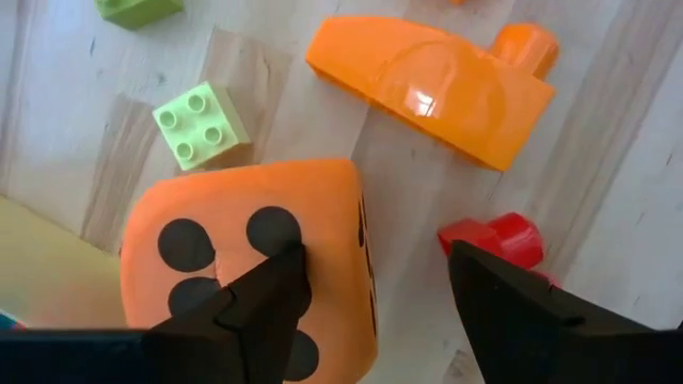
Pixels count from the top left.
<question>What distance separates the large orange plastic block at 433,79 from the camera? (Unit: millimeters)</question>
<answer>132</answer>
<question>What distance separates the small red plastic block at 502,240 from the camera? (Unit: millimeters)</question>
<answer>147</answer>
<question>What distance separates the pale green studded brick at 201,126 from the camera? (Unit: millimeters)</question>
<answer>156</answer>
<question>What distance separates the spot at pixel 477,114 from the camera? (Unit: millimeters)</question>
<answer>133</answer>
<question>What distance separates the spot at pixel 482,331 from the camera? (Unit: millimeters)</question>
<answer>84</answer>
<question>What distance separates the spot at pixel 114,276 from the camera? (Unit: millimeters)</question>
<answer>180</answer>
